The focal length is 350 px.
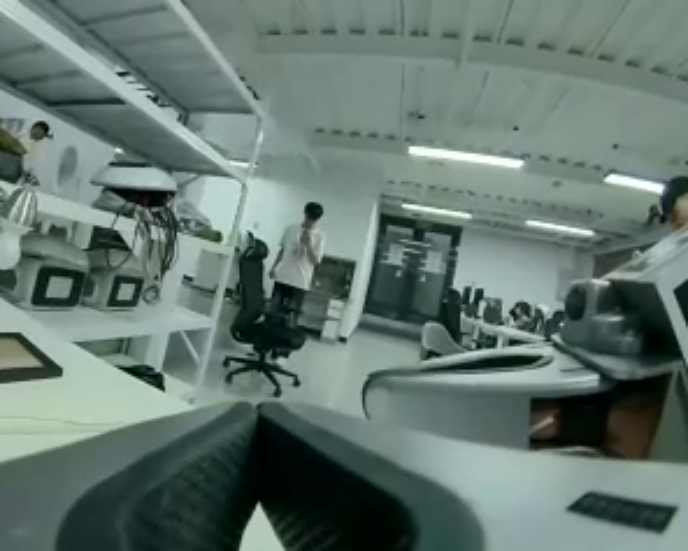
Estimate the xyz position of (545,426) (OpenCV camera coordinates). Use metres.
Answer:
(0.079, 0.058, 0.131)

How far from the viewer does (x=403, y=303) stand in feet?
17.456

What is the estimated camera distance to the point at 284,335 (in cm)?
271.1

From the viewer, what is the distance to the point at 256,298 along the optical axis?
274.2 cm

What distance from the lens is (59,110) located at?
1.026 metres

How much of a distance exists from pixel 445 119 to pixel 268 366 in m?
3.112

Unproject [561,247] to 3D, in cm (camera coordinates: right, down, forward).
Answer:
(353.3, -36.0, 555.9)

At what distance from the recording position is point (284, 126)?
13.755 feet

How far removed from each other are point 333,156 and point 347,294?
1.932m

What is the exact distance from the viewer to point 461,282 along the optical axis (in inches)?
217.15

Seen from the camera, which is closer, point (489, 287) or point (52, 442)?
point (52, 442)

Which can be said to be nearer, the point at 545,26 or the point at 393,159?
the point at 545,26

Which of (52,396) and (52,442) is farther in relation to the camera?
(52,396)

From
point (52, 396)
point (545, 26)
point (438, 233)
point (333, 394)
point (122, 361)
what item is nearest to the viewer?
point (52, 396)

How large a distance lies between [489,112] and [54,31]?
3.726m

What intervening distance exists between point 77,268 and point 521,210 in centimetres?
573.7

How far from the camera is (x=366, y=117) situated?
3912 mm

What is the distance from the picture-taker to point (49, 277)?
2.957 ft

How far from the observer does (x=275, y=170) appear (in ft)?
15.639

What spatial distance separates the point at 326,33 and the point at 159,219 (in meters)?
2.180

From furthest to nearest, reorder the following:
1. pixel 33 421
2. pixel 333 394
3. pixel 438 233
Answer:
pixel 438 233, pixel 333 394, pixel 33 421

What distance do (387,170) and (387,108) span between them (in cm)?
128.2

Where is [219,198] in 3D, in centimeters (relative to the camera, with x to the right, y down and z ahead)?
(-165.2, -102.6, 441.7)
